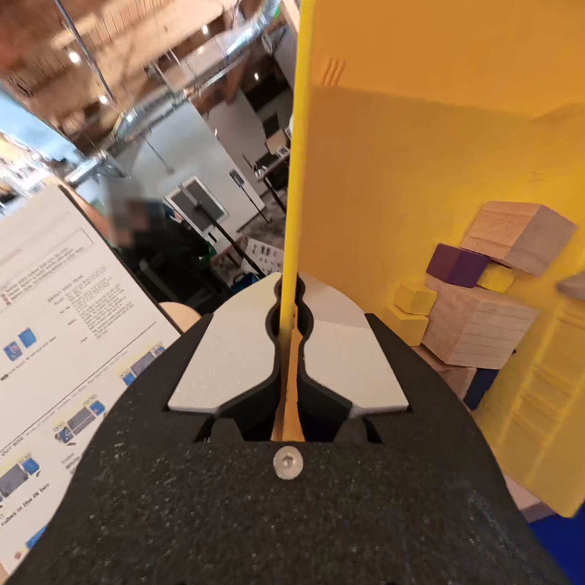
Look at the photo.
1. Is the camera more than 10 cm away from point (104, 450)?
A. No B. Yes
A.
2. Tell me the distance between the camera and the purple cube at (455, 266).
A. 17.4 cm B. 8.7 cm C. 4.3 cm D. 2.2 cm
A.
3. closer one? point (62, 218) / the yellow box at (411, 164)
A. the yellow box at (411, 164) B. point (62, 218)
A.
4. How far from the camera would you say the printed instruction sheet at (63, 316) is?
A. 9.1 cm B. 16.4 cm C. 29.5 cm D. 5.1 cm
C.
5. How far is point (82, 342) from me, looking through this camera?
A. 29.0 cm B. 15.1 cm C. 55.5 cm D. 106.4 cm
A.
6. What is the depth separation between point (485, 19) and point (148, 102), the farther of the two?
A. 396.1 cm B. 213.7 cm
A.
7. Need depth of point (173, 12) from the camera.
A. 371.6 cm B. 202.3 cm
A.
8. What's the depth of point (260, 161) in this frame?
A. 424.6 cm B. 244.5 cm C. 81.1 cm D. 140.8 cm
A.
